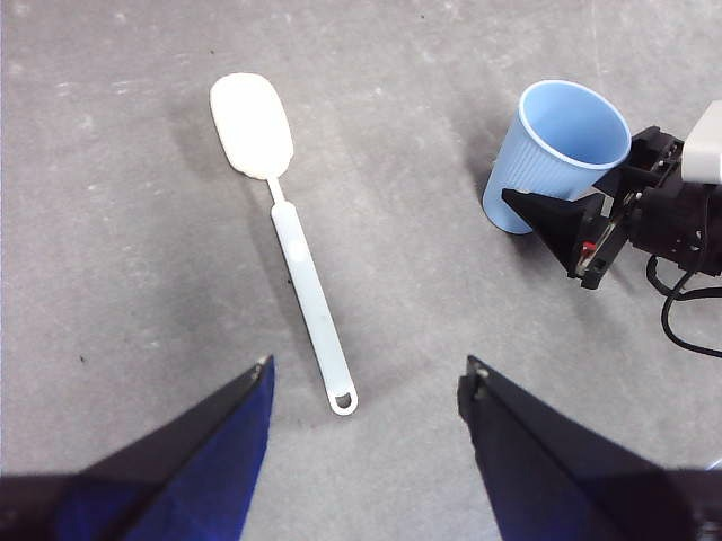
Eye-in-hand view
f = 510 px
Compute the depth of the point at (632, 487) in camera coordinates. Report lengths in mm. A rough figure will do. Answer: 64 mm
What distance is the point at (77, 225) from the camera at, in mm? A rough figure will do. Answer: 378 mm
need distance the point at (77, 225) to the point at (632, 487)
Report lengths in mm. A rough figure will do. Answer: 404 mm
What depth would a depth sensor at the camera report for the point at (264, 23), in mm? A rough figure will do. Answer: 508 mm
Need the farther of the point at (41, 295) and the point at (261, 27) from the camera. Answer: the point at (261, 27)
Estimate how far from the lens the point at (414, 213) is. Report lengths in mm. A rough figure will do. Answer: 440 mm
What's the as-the-crow-flies distance from the point at (414, 213) to the point at (264, 23), in mm? A rough figure will do. Answer: 251 mm
